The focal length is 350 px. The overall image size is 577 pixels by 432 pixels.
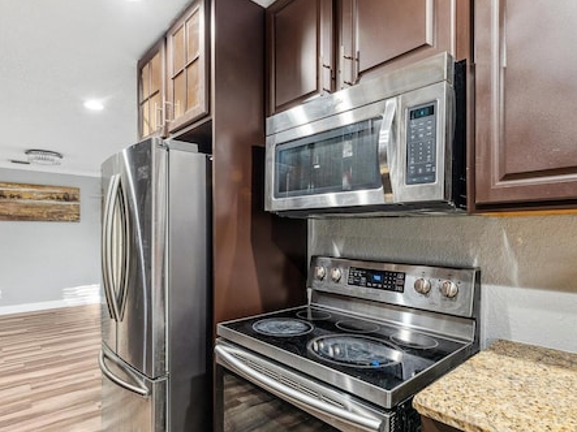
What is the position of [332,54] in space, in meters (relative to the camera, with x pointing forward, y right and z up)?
(1.42, 0.17, 0.64)

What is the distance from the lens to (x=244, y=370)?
1.21 meters

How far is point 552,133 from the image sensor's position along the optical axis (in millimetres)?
914

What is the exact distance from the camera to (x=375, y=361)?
1.08 meters

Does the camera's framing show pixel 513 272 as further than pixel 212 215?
No

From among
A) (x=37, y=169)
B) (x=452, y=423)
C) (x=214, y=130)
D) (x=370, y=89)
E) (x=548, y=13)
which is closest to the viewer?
(x=452, y=423)

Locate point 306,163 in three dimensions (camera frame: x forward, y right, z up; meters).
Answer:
(1.41, 0.07, 0.21)

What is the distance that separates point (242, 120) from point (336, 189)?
0.63m

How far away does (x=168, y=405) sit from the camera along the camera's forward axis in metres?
1.41

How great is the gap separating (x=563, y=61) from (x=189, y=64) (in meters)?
1.45

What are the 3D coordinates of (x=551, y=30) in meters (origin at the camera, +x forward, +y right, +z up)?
(0.92, 0.64, 0.45)

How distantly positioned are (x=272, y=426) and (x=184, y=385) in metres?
0.53

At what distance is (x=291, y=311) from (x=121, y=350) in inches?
32.5

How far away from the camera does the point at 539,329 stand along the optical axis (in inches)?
47.5

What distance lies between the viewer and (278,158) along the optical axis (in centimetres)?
152

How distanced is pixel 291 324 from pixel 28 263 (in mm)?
5696

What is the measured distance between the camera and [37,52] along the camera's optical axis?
2.07 m

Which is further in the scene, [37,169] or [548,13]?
[37,169]

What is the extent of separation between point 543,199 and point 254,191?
1128 millimetres

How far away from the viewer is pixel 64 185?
5.73m

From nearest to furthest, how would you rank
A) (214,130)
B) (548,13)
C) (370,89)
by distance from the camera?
1. (548,13)
2. (370,89)
3. (214,130)

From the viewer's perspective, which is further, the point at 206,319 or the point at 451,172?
the point at 206,319

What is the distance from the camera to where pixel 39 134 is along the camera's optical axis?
374 cm
